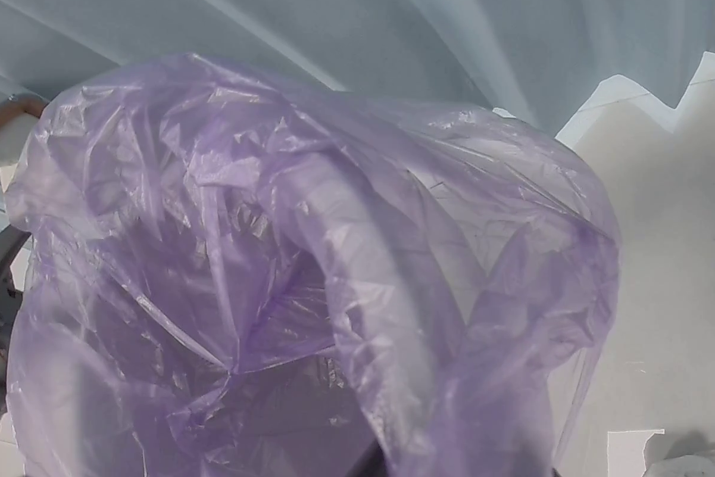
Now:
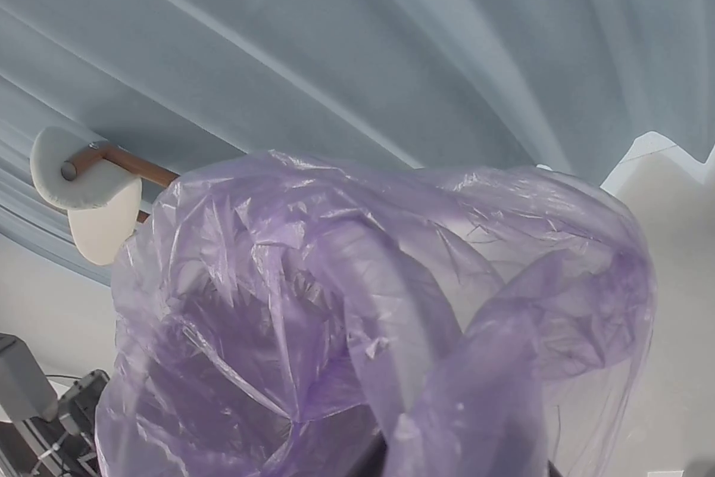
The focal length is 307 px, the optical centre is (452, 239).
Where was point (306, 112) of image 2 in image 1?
[236, 45]
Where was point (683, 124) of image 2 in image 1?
[653, 67]
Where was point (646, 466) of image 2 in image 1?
[605, 428]
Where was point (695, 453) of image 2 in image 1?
[659, 423]
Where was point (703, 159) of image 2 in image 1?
[673, 105]
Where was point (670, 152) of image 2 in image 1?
[637, 100]
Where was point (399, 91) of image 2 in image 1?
[334, 14]
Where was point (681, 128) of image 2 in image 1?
[650, 72]
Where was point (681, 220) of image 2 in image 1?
[647, 172]
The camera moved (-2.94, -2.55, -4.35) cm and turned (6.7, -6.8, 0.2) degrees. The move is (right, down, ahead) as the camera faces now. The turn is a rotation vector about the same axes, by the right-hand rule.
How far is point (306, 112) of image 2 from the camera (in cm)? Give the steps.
Match in image 1: (236, 45)
Lens distortion: too large to triangulate
Depth by eye ≈ 42.8 cm
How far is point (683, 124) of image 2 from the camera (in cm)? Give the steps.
Match in image 1: (653, 67)
Lens distortion: too large to triangulate
Depth by eye ≈ 38.8 cm
